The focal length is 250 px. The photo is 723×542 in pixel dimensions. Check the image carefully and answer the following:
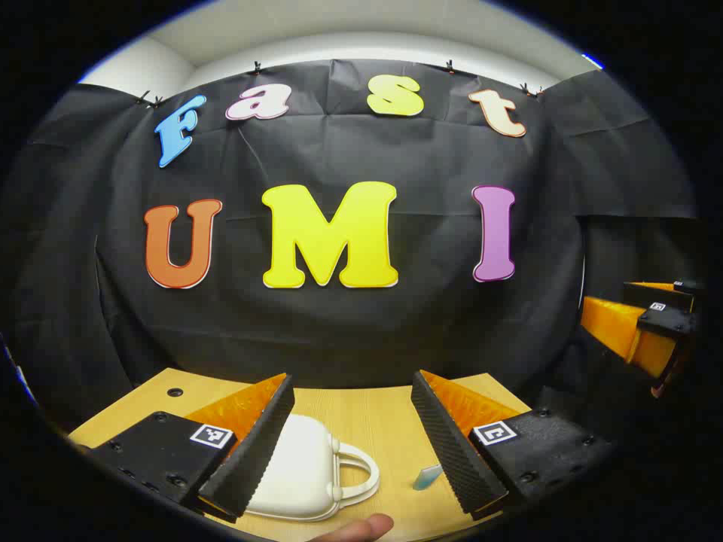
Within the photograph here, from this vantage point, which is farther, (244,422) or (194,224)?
(194,224)

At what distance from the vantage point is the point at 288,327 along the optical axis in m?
0.551

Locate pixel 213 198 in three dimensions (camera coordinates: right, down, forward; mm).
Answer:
(-409, -231, 543)

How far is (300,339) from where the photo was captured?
0.554 meters

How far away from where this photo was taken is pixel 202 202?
1.771 feet

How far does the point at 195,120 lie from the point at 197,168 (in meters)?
0.256

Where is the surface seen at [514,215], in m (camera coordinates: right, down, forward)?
(0.424, -0.175, 0.550)

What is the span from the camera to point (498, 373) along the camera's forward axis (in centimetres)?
57.1

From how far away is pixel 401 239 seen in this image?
0.545 metres

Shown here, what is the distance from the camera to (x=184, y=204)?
1.747 feet

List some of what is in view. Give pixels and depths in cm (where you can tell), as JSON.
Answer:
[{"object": "desk", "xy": [373, 421], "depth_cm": 42.9}, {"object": "white suitcase", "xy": [298, 470]}]

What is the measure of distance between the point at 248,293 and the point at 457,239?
21.15 inches

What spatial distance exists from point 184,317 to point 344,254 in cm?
50.4

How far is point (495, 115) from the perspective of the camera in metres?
0.536

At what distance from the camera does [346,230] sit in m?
0.542

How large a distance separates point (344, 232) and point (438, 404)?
0.489 meters

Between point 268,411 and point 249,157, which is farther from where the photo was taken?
point 249,157
